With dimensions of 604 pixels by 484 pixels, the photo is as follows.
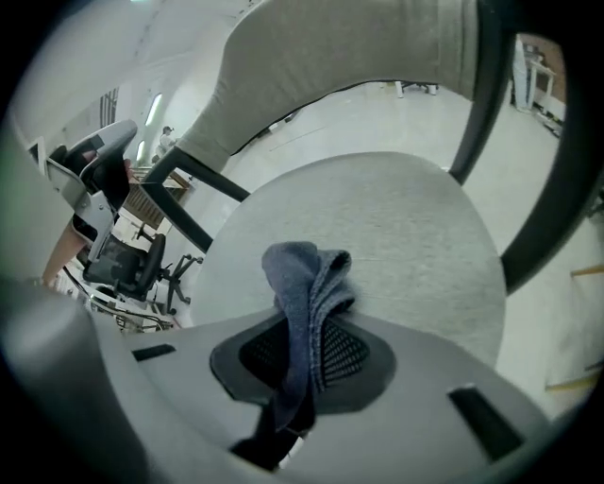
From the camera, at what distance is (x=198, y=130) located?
0.699 ft

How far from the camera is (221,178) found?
289 millimetres

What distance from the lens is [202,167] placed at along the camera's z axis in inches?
9.88

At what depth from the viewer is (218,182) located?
0.287 meters

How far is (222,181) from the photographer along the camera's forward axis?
0.292m

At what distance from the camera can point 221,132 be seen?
0.789 feet

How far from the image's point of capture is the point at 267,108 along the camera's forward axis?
237mm

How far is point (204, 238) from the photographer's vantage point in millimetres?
270
